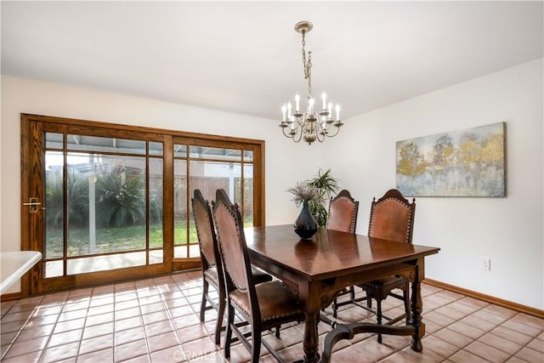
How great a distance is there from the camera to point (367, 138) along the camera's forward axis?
4027mm

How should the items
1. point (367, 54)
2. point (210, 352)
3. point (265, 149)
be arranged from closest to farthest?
point (210, 352) < point (367, 54) < point (265, 149)

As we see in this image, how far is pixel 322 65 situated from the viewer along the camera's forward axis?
2482 mm

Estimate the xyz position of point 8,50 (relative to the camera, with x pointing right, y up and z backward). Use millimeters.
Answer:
(-2251, 1120, -2219)

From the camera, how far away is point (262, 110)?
12.9ft

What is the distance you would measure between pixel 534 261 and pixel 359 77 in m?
2.40

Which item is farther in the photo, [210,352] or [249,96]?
[249,96]

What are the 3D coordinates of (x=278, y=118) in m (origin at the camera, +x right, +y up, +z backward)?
(0.11, 1.06, -4.35)

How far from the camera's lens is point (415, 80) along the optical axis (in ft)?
9.39

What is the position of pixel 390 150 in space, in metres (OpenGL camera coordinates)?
(1.68, 0.45, -3.68)

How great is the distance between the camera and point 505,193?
8.41ft

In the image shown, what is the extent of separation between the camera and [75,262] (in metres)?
3.02

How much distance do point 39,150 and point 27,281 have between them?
140cm

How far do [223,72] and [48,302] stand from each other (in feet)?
9.62

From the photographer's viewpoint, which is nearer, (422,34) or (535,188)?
(422,34)

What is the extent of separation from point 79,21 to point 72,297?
8.70 feet

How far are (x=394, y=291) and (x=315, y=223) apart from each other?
1.59 metres

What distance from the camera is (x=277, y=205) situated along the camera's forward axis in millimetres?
4414

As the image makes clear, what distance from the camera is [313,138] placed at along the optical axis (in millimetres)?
2217

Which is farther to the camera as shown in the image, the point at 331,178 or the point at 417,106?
the point at 331,178

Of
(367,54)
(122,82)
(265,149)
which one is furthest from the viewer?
(265,149)

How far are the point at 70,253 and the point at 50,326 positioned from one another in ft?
3.43

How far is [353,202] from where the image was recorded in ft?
8.82
